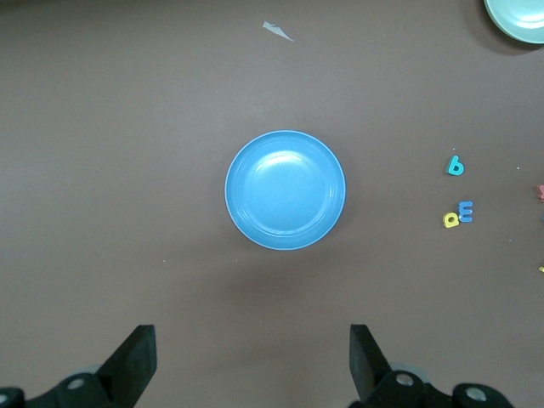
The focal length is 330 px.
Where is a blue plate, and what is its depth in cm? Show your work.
Location: (286, 183)
Opposite edges: (225, 189), (345, 189)
Span in pixels = 345 − 225 = 120 px
Physical span ≈ 19.7 cm
Depth = focal length × physical span / span in pixels = 330 × 19.7 / 120 = 54.2 cm
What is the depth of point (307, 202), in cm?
56.0
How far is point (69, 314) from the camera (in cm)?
58.2
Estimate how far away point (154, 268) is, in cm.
57.5
